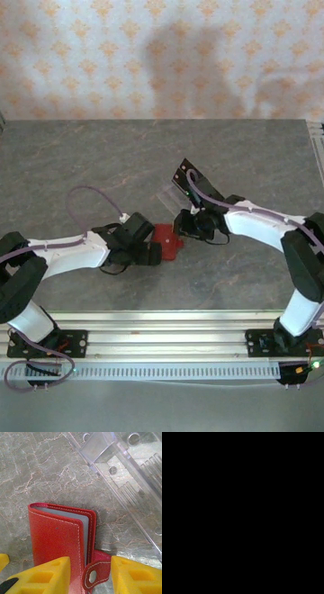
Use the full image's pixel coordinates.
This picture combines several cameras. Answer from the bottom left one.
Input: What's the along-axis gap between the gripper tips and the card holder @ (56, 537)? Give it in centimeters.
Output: 2.6cm
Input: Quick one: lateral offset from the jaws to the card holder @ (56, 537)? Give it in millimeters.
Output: left 30mm
